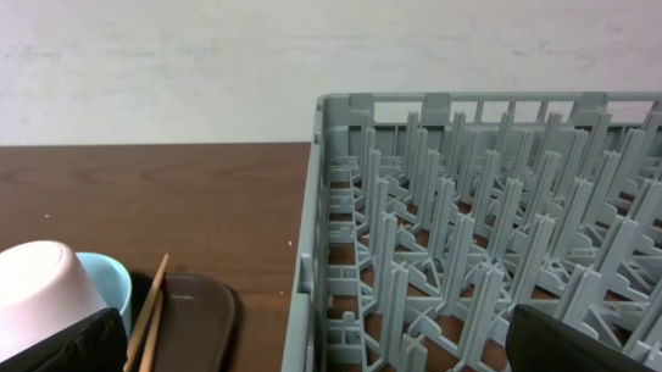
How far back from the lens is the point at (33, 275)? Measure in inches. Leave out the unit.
8.9
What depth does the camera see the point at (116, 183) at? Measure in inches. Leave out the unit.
19.8
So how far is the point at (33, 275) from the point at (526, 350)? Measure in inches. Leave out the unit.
10.3
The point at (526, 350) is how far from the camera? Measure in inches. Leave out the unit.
3.5
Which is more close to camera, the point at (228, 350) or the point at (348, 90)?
point at (228, 350)
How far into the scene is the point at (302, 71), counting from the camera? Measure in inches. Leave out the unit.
22.3
